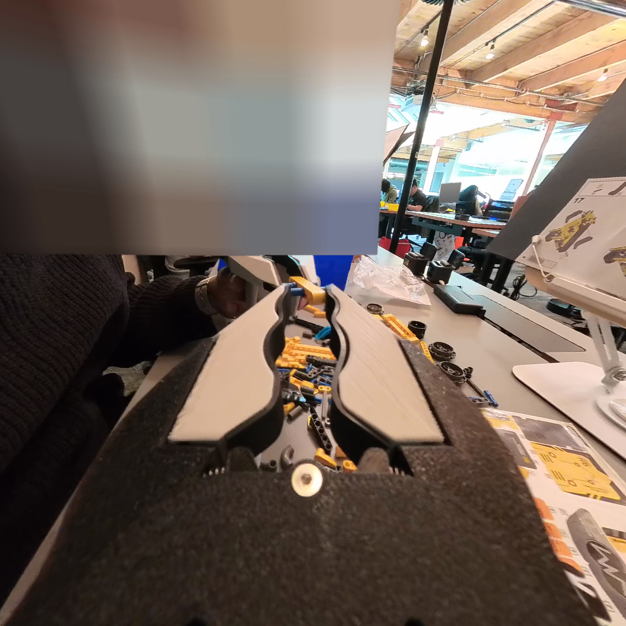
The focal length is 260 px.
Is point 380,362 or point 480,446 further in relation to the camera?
point 380,362

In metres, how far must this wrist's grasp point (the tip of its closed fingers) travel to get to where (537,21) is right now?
6.669

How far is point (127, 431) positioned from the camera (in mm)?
65

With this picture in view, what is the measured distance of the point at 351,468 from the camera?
0.220 metres

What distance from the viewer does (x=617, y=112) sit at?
356 mm

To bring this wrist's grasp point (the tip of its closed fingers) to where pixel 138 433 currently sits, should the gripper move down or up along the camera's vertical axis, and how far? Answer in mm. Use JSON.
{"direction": "down", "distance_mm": 44}

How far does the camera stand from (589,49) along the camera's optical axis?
4359 mm

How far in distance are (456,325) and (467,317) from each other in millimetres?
61

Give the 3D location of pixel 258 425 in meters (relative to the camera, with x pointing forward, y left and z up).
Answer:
(0.068, 0.014, -0.029)

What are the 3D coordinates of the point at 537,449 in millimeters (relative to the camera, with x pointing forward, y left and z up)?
(264, -226, -137)

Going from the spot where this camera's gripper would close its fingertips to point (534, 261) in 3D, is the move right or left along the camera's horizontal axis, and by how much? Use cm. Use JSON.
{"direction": "right", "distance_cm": 31.0}

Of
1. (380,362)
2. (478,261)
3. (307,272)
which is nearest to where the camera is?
(380,362)

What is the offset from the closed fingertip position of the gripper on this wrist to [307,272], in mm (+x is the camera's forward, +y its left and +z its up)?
(37, 4, 15)

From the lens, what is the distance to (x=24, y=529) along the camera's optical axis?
176 mm

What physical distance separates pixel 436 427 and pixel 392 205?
4655 millimetres

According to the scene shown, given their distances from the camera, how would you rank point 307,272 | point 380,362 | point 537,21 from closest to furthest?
point 380,362 → point 307,272 → point 537,21

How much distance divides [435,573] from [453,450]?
1.01 inches

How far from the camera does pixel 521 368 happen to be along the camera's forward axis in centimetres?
38.6

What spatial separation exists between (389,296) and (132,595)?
0.628 meters

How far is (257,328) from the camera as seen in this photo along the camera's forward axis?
0.327 feet

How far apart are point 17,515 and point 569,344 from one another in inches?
28.77

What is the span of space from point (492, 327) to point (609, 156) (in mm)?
290

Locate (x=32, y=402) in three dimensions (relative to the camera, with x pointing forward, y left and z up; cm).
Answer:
(18.0, 19.2, -6.2)

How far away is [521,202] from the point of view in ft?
6.570

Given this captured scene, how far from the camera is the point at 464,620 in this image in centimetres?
3.7

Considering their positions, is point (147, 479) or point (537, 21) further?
point (537, 21)

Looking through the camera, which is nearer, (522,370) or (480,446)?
(480,446)
